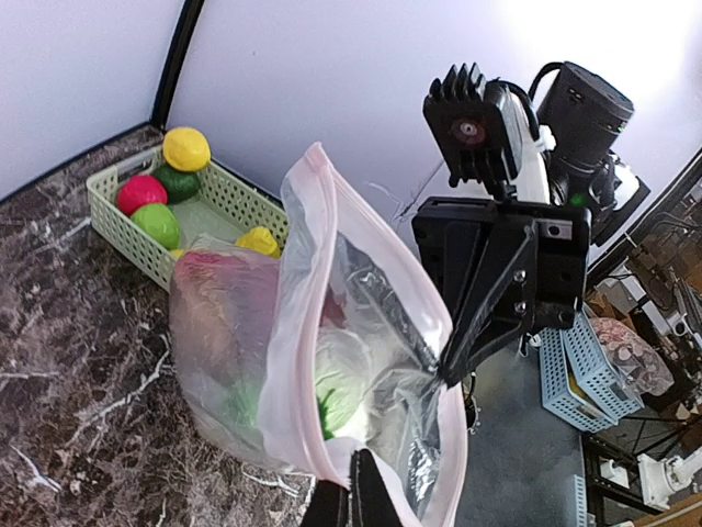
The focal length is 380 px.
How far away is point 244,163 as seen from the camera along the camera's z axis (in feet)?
2.639

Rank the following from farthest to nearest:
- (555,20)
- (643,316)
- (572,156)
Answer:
(643,316) → (555,20) → (572,156)

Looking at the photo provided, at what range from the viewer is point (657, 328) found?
2.034ft

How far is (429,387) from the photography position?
14.0cm

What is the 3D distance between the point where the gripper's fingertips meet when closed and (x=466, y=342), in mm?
78

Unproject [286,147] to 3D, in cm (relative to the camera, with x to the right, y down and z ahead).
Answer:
(-11.5, -24.5, 75.4)

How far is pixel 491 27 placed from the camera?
51.3 cm

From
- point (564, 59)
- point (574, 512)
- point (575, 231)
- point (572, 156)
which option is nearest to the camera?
point (574, 512)

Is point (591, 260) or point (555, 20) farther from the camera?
point (591, 260)

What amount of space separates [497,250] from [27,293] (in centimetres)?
52.2

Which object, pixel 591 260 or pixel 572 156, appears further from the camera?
pixel 591 260

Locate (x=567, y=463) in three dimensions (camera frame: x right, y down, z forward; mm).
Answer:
(475, 418, 617)

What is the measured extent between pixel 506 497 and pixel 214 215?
694 millimetres

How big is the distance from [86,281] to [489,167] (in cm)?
49.8

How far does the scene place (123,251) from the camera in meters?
0.480

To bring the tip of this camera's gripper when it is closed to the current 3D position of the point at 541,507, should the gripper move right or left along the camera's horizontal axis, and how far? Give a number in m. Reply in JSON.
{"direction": "right", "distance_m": 0.051}

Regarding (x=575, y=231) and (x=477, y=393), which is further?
(x=477, y=393)

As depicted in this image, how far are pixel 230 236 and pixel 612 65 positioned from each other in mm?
732

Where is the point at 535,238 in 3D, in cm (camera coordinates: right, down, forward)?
(9.5, -1.3, 16.8)

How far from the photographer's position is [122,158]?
61.6 centimetres

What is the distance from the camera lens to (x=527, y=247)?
16.2cm

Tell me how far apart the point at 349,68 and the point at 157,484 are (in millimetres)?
697

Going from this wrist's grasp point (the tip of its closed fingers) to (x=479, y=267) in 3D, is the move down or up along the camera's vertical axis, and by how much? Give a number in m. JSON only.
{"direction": "up", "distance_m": 0.053}

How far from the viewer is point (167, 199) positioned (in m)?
0.571

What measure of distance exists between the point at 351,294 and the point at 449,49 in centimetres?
59.7

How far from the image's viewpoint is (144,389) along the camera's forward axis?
385 millimetres

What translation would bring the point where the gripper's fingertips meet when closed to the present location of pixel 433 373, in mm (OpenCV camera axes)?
(34, -11, 48)
